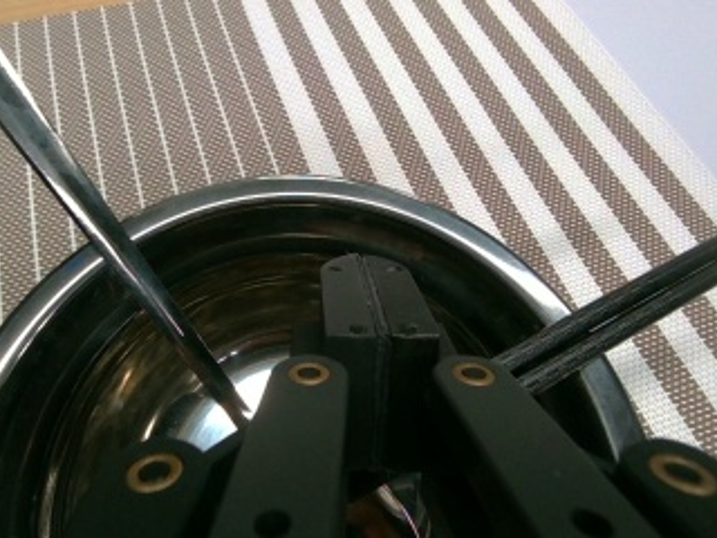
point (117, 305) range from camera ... 11.0 centimeters
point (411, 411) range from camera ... 8.1 centimeters
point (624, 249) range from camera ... 18.3 centimeters
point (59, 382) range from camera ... 10.3 centimeters
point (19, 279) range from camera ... 15.4 centimeters
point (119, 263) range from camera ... 10.5 centimeters
